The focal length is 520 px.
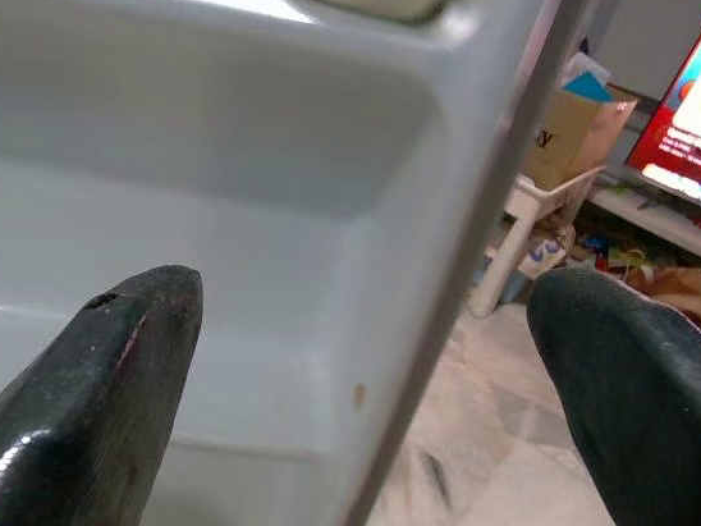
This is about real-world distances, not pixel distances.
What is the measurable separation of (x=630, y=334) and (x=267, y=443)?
0.202 m

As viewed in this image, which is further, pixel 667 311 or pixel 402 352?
pixel 402 352

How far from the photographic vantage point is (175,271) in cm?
9.0

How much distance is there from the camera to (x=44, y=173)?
0.204 metres

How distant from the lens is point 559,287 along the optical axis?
0.094 meters

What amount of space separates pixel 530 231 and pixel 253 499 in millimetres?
1126

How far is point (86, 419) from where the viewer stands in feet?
0.187

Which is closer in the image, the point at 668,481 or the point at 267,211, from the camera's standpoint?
the point at 668,481

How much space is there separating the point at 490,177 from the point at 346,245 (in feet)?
0.215

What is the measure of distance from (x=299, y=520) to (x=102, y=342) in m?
0.258

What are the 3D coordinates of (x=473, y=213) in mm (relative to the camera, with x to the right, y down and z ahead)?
(45, -18, 189)

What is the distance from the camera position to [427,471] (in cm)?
99.7

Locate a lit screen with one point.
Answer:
(693, 111)

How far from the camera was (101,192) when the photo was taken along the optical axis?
209 mm

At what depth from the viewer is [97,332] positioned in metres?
0.067

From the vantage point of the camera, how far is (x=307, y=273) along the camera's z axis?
22.9 cm

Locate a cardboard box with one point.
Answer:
(560, 131)

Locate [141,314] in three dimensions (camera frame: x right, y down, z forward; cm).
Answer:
(-2.9, 0.7, 7.1)

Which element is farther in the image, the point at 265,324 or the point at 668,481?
the point at 265,324
